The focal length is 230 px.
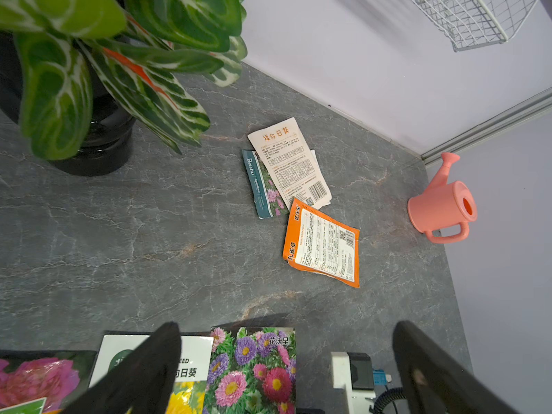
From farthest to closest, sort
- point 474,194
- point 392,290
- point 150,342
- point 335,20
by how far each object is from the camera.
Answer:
point 474,194 > point 392,290 > point 335,20 > point 150,342

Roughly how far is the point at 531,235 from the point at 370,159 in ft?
1.384

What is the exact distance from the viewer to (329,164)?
1.665 ft

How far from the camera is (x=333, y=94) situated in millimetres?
554

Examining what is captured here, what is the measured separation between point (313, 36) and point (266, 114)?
16.3 centimetres

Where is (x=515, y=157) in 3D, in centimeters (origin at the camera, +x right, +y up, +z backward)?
(63.7, 12.3, -59.7)

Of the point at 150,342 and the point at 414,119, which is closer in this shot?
the point at 150,342

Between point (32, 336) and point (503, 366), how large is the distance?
0.875m

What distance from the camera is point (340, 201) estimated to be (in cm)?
49.0

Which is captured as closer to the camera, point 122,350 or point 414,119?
point 122,350

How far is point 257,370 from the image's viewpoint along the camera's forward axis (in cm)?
30.9

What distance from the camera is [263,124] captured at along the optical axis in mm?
447

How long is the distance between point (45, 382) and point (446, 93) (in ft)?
2.701

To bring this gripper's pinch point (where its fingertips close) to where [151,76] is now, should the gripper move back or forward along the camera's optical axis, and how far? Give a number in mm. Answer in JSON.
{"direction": "forward", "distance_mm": 31}

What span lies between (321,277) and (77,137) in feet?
1.224

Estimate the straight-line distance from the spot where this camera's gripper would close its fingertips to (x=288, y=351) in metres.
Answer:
0.282

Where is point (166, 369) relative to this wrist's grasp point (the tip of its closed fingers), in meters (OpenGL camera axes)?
(-0.043, -0.007, 0.007)

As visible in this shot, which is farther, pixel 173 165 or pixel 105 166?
pixel 173 165

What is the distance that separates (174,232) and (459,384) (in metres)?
0.309

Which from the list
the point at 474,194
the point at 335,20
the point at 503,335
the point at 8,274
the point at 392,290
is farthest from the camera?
the point at 474,194

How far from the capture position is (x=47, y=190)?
0.259 m

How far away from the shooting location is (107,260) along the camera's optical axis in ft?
0.876

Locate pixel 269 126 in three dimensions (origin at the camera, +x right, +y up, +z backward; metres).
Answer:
(-0.010, 0.141, -0.436)

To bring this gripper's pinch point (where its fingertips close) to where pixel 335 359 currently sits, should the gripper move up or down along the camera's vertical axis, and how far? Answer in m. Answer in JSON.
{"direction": "down", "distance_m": 0.106}

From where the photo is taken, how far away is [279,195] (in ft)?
1.342

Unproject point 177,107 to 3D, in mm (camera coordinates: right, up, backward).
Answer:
(-59, 56, -141)

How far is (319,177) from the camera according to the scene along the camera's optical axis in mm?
466
